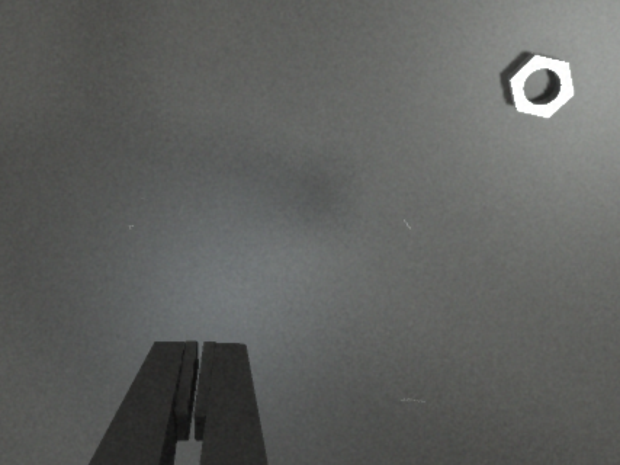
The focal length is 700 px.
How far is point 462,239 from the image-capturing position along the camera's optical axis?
237 millimetres

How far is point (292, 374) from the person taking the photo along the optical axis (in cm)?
26.3

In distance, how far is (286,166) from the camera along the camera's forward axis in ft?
0.777

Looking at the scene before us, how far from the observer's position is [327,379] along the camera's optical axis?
0.858 feet

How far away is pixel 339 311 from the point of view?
252 millimetres

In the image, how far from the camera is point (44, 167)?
249 millimetres

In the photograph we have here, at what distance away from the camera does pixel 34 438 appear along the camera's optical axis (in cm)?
29.0

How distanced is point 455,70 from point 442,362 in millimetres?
102

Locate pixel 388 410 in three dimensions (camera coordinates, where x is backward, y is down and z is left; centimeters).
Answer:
(-26.2, 6.7, -2.9)

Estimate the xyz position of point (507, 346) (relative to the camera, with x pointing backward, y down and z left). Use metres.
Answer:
(-0.247, 0.040, -0.069)

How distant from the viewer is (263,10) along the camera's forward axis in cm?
22.2

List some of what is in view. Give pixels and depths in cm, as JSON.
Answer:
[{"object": "nut", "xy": [556, 95], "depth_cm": 21.2}]
